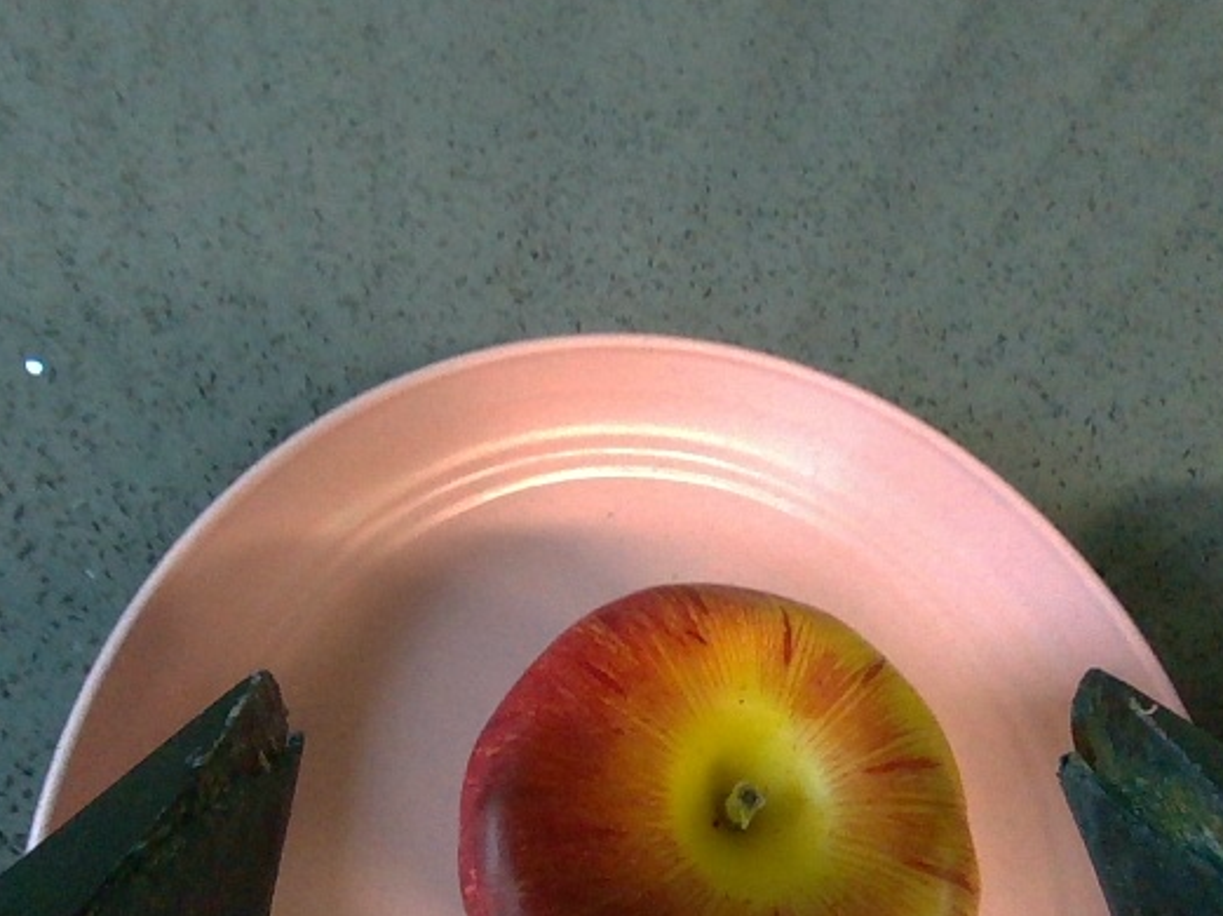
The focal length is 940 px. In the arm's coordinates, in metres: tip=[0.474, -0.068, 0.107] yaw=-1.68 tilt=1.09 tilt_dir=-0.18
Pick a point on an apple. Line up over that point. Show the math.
Apple: pixel (717, 832)
Where the gripper would land: (629, 733)
Offset right in the image ≈ 0.011 m
Offset up in the image ≈ -0.011 m
Image right, in the arm's axes = (cos(yaw), sin(yaw)) = (cos(-1.68), sin(-1.68)) = (-0.109, -0.994)
Image up, in the arm's axes = (-sin(yaw), cos(yaw)) = (0.994, -0.109)
Move = offset right × image right + offset up × image up = 0.011 × (-0.109, -0.994) + (-0.011) × (0.994, -0.109) = (-0.012, -0.010) m
New position = tip + move = (0.474, -0.068) + (-0.012, -0.010) = (0.462, -0.078) m
Length of the move = √((-0.012)² + (-0.010)²) = 0.016 m
Lined up to begin with (within 0.02 m)? 0.016 < 0.02, so yes
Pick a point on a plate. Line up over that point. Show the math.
Plate: pixel (395, 562)
Where the gripper would land: (629, 733)
Offset right in the image ≈ -0.034 m
Offset up in the image ≈ 0.049 m
Image right, in the arm's axes = (cos(yaw), sin(yaw)) = (cos(-1.68), sin(-1.68)) = (-0.109, -0.994)
Image up, in the arm's axes = (-sin(yaw), cos(yaw)) = (0.994, -0.109)
Move = offset right × image right + offset up × image up = -0.034 × (-0.109, -0.994) + 0.049 × (0.994, -0.109) = (0.052, 0.028) m
New position = tip + move = (0.474, -0.068) + (0.052, 0.028) = (0.526, -0.040) m
Length of the move = √(0.052² + 0.028²) = 0.059 m
Lined up to begin with (within 0.02 m)? 0.059 ≥ 0.02, so no
